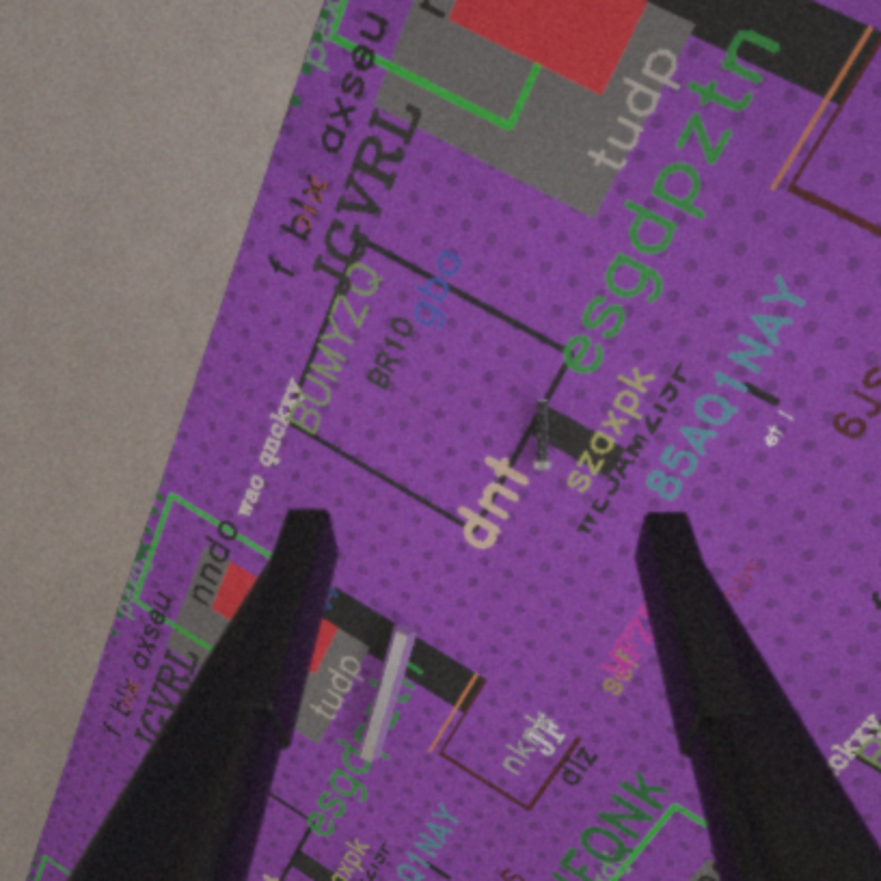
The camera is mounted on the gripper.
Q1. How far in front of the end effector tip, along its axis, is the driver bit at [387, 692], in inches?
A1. 1.2 inches

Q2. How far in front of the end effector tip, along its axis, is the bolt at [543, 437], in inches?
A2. 2.7 inches

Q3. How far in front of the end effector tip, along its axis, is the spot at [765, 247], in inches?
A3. 3.5 inches

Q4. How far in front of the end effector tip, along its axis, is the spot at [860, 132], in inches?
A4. 3.8 inches

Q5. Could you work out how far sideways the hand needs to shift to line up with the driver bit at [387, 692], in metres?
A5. left 0.036 metres

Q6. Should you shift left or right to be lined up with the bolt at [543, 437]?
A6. right

